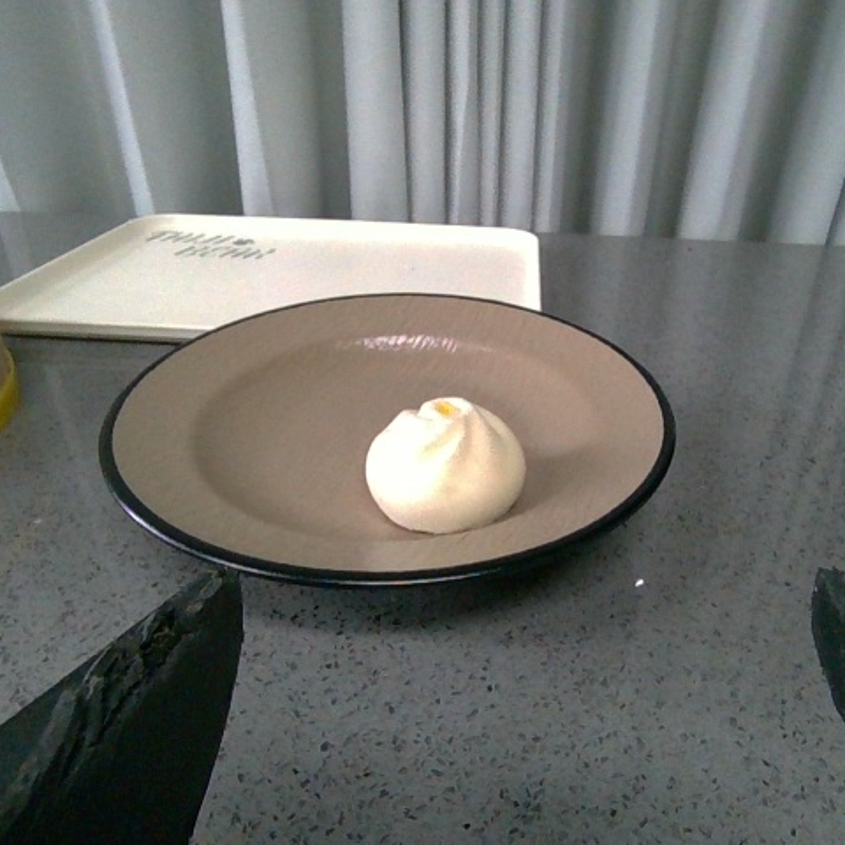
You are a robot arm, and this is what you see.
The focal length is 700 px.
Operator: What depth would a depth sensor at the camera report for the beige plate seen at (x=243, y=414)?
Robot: About 12.6 inches.
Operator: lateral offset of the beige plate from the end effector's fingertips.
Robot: Left: 4.2 inches.
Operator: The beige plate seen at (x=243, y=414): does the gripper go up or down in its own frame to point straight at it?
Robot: Down.
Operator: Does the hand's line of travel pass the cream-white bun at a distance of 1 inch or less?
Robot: No.
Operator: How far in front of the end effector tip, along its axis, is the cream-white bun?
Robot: About 4.9 inches.
